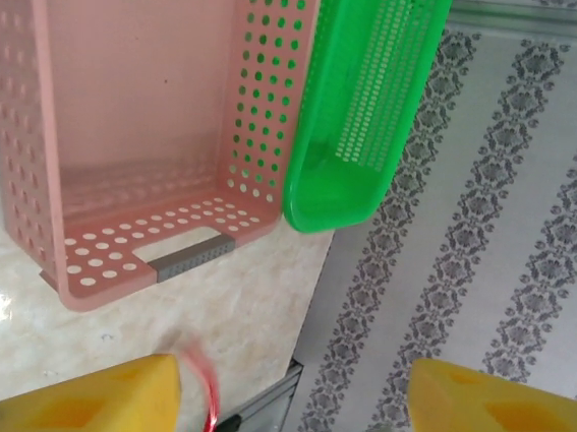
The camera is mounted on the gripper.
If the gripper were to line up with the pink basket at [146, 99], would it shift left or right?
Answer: left
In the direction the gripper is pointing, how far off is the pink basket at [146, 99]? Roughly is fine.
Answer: 25 cm
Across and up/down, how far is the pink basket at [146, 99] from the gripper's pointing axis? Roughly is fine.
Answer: left 11 cm, up 3 cm
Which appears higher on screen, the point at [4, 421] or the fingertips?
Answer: the fingertips
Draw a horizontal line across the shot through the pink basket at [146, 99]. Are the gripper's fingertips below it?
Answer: yes
